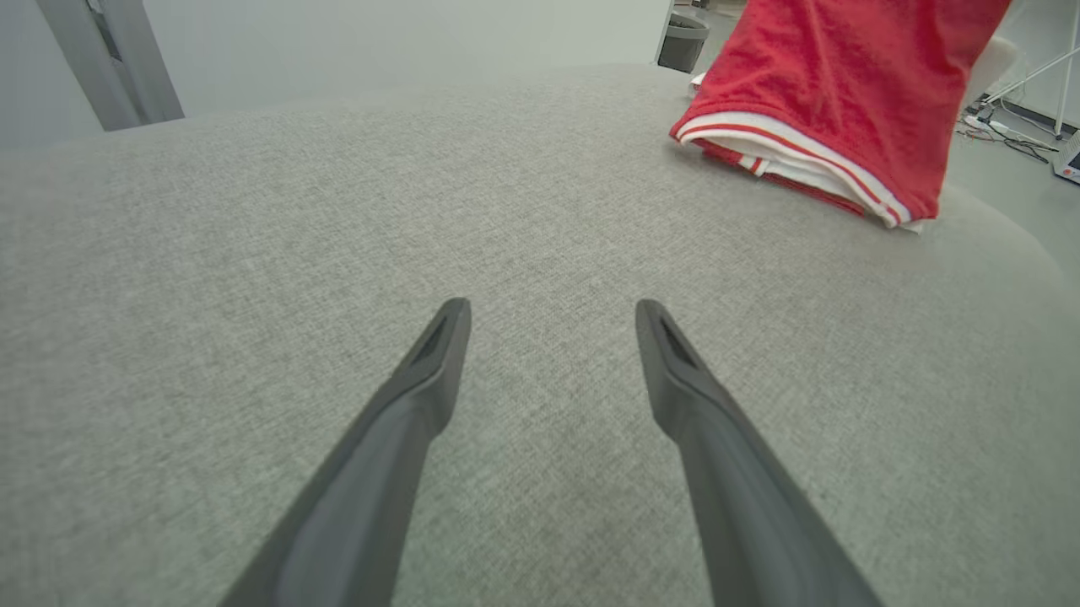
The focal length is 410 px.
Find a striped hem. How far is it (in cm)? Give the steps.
Pixel: (793, 152)
Edge pixels: (696, 117), (905, 206)
Span in pixels = sqrt((905 - 696)^2 + (206 - 117)^2) = 227 px
Physical span: about 14.0 cm
Distance = focal length * physical span / span in pixels = 410 * 14.0 / 227 = 25.3 cm
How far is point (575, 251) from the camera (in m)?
0.172
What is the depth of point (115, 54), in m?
0.385
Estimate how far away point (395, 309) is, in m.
0.134
